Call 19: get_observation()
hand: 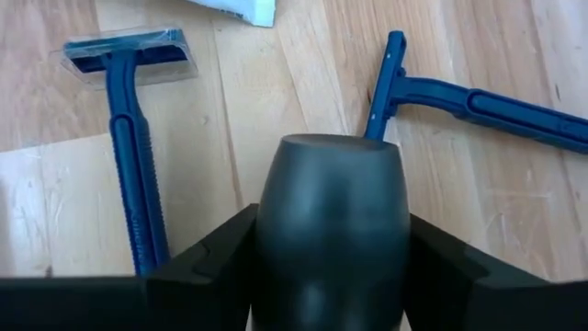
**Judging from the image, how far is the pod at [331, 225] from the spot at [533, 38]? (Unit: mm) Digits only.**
111

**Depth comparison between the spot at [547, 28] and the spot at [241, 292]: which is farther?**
spot at [547, 28]

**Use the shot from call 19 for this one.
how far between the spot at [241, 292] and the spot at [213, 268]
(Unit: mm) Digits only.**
19

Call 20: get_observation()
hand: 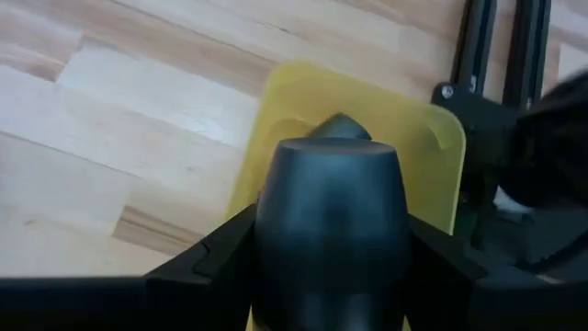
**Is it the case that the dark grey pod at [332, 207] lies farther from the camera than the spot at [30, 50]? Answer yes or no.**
No

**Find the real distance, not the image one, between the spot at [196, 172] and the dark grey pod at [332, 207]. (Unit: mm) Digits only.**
168

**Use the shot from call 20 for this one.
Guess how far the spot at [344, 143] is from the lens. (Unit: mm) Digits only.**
88

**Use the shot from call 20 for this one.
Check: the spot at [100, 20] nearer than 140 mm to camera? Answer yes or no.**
No

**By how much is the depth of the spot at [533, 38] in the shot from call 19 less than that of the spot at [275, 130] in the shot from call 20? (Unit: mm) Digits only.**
119

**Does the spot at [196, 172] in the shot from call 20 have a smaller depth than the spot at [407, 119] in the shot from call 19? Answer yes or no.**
No

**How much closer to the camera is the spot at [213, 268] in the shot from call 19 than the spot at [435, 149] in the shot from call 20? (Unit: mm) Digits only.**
140

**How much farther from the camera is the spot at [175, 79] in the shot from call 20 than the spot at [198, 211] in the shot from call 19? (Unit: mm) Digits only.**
118

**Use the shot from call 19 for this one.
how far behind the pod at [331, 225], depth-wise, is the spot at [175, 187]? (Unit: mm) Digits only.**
41

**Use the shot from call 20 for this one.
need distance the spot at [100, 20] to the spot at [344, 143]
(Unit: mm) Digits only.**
242

